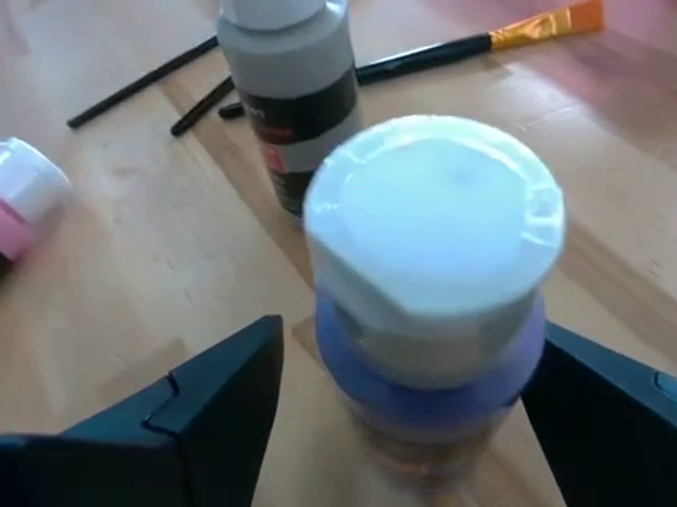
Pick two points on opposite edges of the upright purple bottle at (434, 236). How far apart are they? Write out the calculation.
Actual size ≈ 5.2 cm
Edges: (434, 115), (434, 445)
Size in the image = 445 - 115 = 330 px
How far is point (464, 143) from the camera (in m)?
0.065
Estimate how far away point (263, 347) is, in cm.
8.7
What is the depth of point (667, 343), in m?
0.136
